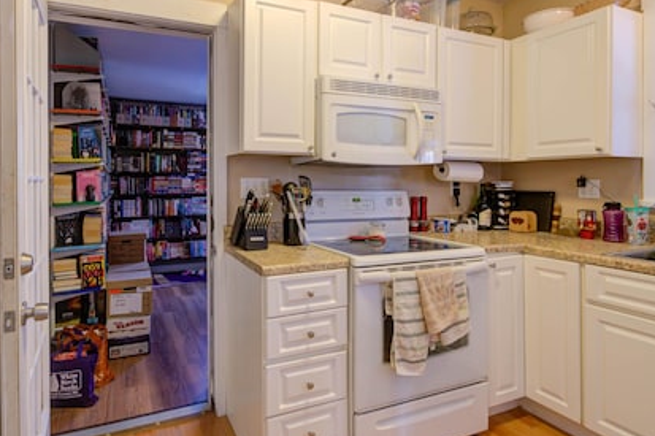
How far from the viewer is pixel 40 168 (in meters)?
1.41

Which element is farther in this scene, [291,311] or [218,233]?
[218,233]

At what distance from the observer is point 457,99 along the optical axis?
237 centimetres

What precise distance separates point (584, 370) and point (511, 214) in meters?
1.00

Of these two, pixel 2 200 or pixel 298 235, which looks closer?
pixel 2 200

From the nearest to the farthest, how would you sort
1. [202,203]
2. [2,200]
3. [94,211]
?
1. [2,200]
2. [94,211]
3. [202,203]

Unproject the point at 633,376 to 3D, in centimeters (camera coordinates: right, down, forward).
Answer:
(121, 62, 184)

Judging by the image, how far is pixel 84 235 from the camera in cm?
244

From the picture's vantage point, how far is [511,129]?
2581 millimetres

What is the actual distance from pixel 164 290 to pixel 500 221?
3441 millimetres

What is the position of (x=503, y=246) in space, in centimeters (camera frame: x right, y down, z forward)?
(85, 13, 214)

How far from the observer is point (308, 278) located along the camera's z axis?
5.41ft

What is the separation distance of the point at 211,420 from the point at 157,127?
13.8 feet

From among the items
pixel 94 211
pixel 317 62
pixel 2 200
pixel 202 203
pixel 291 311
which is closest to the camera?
pixel 2 200

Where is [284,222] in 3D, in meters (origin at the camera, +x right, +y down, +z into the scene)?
(-0.23, 0.02, 2.07)

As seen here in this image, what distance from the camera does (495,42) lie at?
8.07 ft

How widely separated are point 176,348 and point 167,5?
2.28 m

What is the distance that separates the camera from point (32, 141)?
124 cm

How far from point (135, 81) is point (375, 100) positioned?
11.1 ft

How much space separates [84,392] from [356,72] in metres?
2.15

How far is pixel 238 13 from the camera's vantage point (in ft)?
5.90

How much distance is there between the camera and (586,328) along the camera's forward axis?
1984mm

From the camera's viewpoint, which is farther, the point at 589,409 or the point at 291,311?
the point at 589,409
